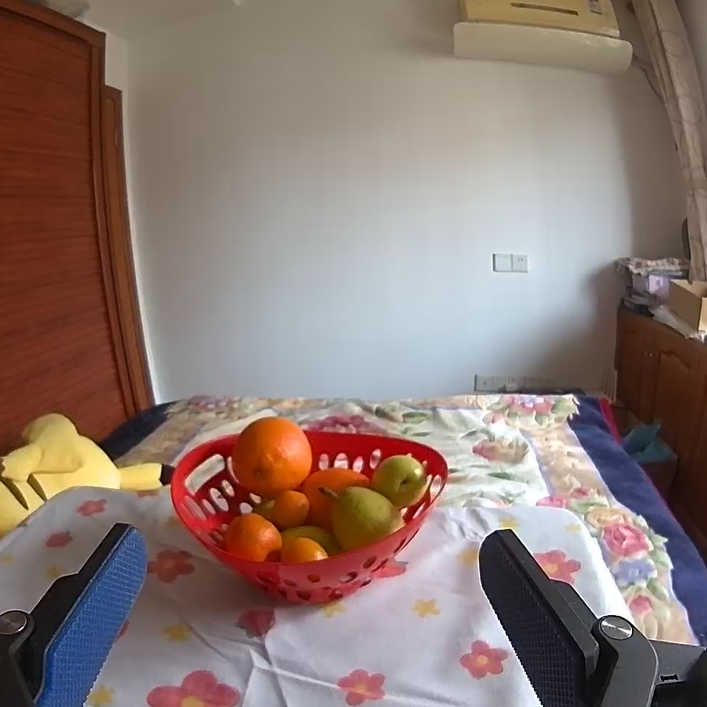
Along the camera's viewing axis, the orange at pixel column 273, row 455 is 41.0 centimetres out.
The width of the orange at pixel column 273, row 455 is 7.5 centimetres.
